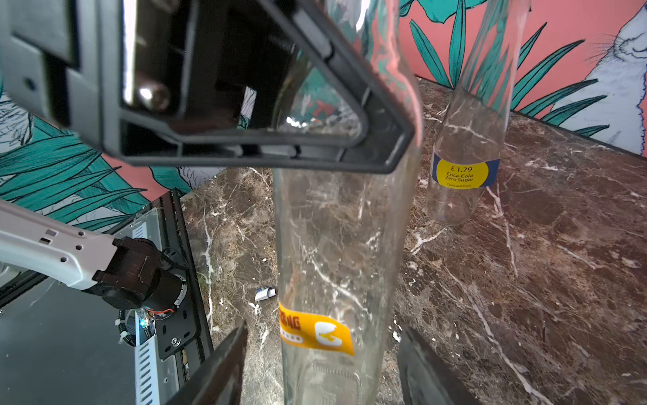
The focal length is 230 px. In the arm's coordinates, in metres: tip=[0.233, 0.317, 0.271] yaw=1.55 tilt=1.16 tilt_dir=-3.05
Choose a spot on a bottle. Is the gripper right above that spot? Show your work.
Bottle: pixel (468, 145)
Going straight down, the gripper lands at: (370, 384)
Gap right in the image ≈ 0.147 m
Gap up in the image ≈ 0.193 m
Image right, in the arm's axes = (cos(yaw), sin(yaw)) = (cos(1.55), sin(1.55)) = (0.021, 1.000)
Image up, in the arm's axes = (-sin(yaw), cos(yaw)) = (-1.000, 0.021)
Move = gap right × image right + gap up × image up = 0.147 × (0.021, 1.000) + 0.193 × (-1.000, 0.021) = (-0.190, 0.151) m
Target = tip + move = (0.233, 0.317) + (-0.190, 0.151) = (0.043, 0.468) m
Length of the move = √((-0.190)² + 0.151²) = 0.243 m
Lined up (within 0.02 m)? 0.243 ≥ 0.02, so no
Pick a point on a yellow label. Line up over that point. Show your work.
Yellow label: pixel (457, 176)
Going straight down, the gripper lands at: (370, 384)
Gap right in the image ≈ 0.142 m
Gap up in the image ≈ 0.190 m
Image right, in the arm's axes = (cos(yaw), sin(yaw)) = (cos(1.55), sin(1.55)) = (0.021, 1.000)
Image up, in the arm's axes = (-sin(yaw), cos(yaw)) = (-1.000, 0.021)
Move = gap right × image right + gap up × image up = 0.142 × (0.021, 1.000) + 0.190 × (-1.000, 0.021) = (-0.187, 0.146) m
Target = tip + move = (0.233, 0.317) + (-0.187, 0.146) = (0.046, 0.463) m
Length of the move = √((-0.187)² + 0.146²) = 0.237 m
Lined up before moving (within 0.02 m)? 0.237 ≥ 0.02, so no
